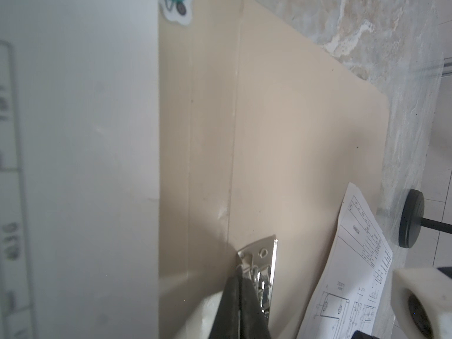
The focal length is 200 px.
[request] Depth estimate for the small sticker at (x=176, y=4), please. Give it in centimeters. A rough figure will do.
[reply] 7
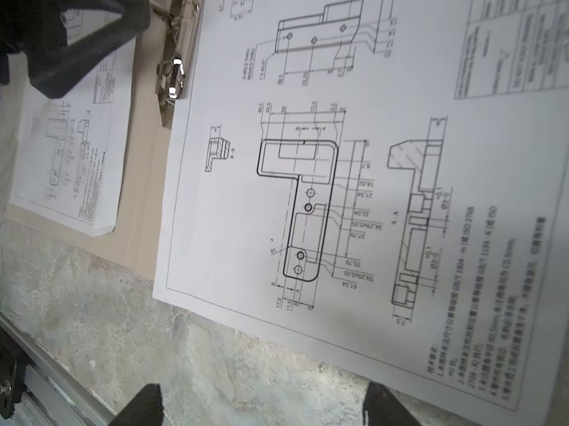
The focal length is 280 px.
[request] Depth estimate for the metal spine clip at (x=176, y=61), please. Give it in centimeters. A rough figure will do.
[reply] 20
